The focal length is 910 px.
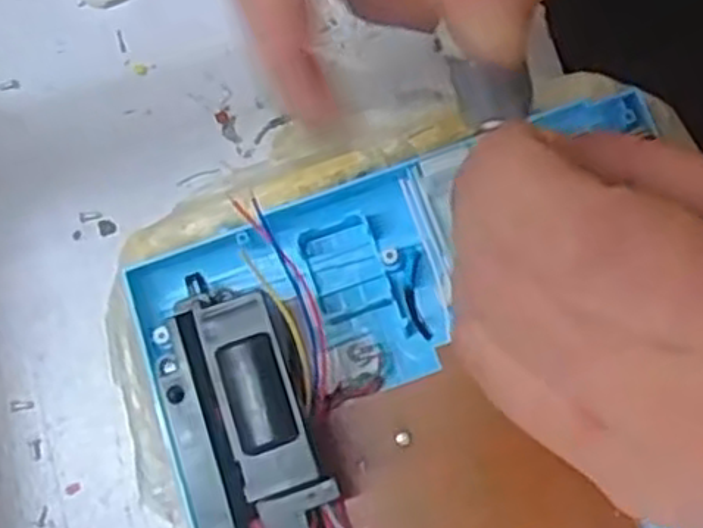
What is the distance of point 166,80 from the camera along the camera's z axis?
0.325 m

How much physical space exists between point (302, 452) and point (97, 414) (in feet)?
0.328

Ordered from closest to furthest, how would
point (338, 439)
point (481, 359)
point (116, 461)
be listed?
point (481, 359)
point (338, 439)
point (116, 461)

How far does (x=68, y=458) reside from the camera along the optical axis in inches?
12.09

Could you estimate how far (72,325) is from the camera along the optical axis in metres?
0.314

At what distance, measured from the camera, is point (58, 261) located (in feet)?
1.043

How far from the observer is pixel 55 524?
305mm

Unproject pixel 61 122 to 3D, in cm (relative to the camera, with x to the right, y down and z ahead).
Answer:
(-10.3, -5.1, 32.6)

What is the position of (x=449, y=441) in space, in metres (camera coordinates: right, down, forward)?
(0.027, 0.049, 0.260)

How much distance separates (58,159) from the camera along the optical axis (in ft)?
1.065

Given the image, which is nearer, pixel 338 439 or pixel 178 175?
pixel 338 439

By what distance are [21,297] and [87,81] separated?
0.079 metres

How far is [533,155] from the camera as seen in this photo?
0.158 meters

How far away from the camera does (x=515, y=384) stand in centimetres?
18.5

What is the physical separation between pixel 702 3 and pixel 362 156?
179 mm

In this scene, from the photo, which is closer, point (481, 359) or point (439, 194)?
point (481, 359)

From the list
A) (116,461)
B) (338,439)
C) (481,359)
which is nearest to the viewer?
(481,359)

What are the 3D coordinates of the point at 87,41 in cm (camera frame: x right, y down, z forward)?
(-9.6, -8.1, 33.0)

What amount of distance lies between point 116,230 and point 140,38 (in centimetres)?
7.0

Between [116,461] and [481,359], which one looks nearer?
[481,359]

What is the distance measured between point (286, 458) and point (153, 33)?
16.9cm

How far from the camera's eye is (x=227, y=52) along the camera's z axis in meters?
0.325
